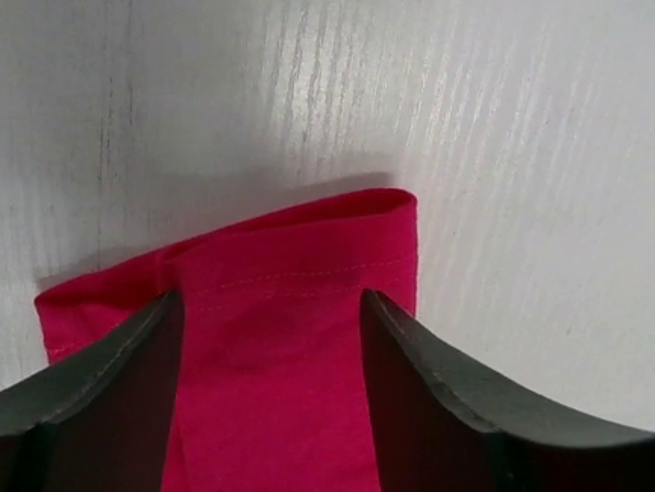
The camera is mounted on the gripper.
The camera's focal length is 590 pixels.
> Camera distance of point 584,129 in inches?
roughly 7.1 in
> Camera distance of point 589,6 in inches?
roughly 6.4 in
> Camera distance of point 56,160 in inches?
roughly 5.5 in
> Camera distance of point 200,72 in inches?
roughly 5.6 in
